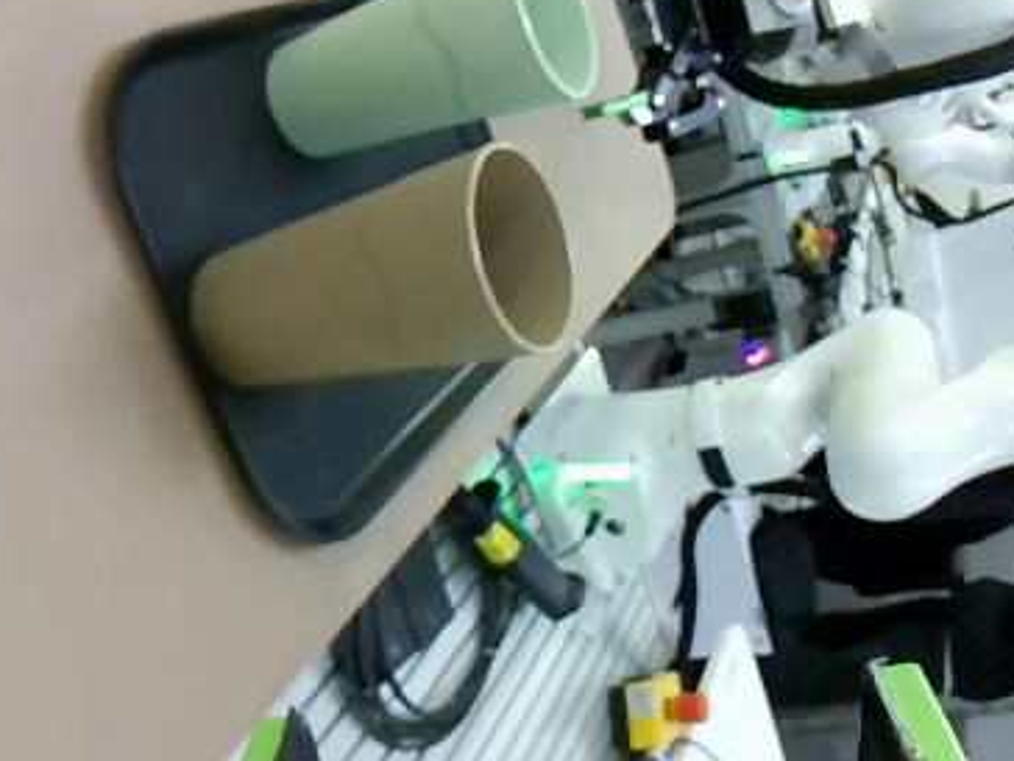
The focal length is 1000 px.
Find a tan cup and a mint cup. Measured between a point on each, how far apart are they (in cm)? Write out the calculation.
Tan cup: pixel (438, 268), depth ≈ 35.7 cm
Mint cup: pixel (488, 37), depth ≈ 42.4 cm
Gap in the image plane ≈ 11.1 cm
Depth gap = 42.4 - 35.7 = 6.7 cm
Distance = sqrt(gap in the image plane^2 + depth gap^2) = sqrt(11.1^2 + 6.7^2) = 13.0 cm
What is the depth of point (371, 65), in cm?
45.3
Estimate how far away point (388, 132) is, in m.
0.481
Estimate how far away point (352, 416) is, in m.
0.516
